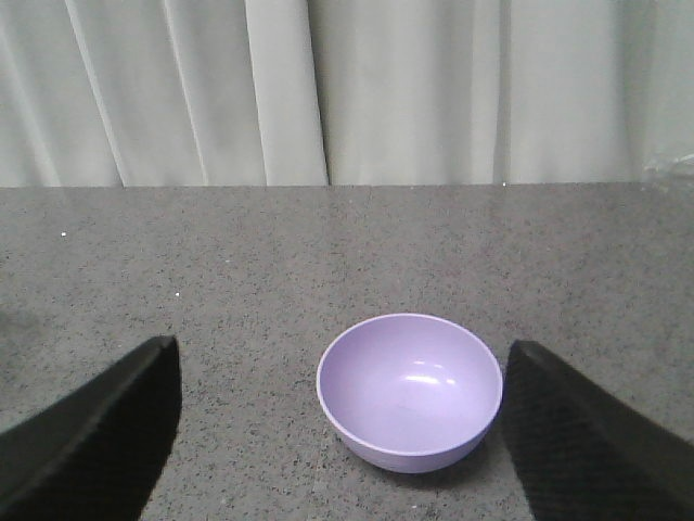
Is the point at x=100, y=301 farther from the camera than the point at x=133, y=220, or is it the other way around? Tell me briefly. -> Probably the point at x=133, y=220.
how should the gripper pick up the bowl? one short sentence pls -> Pinch it by the rim with one finger inside and one outside, using a light grip.
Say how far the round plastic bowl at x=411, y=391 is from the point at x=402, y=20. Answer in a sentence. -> The distance is about 47.1cm.
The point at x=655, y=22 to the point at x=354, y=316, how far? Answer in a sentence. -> They're about 51.8cm apart.
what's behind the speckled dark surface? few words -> a pale, curtain-like backdrop
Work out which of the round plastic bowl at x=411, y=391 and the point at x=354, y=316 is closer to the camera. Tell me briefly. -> The round plastic bowl at x=411, y=391, it seems.
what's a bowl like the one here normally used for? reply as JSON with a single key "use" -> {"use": "holding or serving food"}
